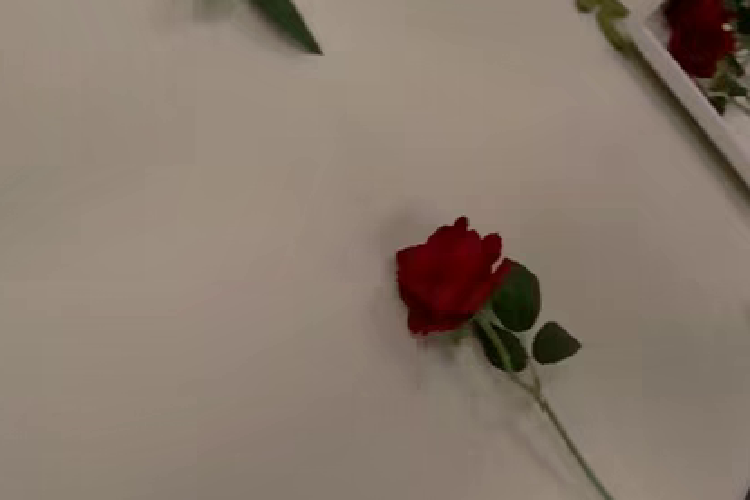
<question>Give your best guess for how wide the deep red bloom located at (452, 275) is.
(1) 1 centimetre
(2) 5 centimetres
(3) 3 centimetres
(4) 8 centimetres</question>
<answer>(4) 8 centimetres</answer>
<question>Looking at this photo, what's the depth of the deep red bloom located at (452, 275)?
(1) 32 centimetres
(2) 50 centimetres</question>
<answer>(2) 50 centimetres</answer>
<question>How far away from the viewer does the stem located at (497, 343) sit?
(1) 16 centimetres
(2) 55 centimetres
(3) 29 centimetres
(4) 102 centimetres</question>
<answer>(2) 55 centimetres</answer>
